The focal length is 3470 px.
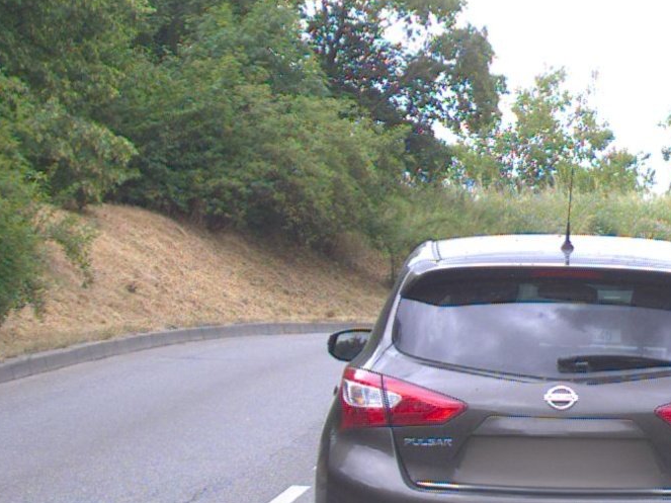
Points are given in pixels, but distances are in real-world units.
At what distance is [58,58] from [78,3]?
96cm

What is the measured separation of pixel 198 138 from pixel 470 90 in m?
13.1

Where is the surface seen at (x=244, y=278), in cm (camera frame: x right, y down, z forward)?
(-149, 45, 5710)

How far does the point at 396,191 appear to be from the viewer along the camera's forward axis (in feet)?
207

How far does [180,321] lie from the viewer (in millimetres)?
45041

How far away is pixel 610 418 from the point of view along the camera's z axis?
1171cm

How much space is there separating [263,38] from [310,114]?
1.83 metres

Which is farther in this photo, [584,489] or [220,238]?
[220,238]

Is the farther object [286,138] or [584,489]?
[286,138]

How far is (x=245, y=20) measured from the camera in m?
63.2

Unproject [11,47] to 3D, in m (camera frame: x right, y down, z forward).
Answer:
(-4.49, -2.82, 48.57)

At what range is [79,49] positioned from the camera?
164 ft

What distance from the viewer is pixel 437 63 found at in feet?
239

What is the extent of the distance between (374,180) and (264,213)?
280 centimetres

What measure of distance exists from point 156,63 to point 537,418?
4851cm

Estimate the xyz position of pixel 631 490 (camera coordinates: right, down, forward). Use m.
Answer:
(1.00, 0.80, 11.74)

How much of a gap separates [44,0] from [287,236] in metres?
14.8

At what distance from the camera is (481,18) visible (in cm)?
7440

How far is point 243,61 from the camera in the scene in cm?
6068

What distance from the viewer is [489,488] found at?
11.8 m
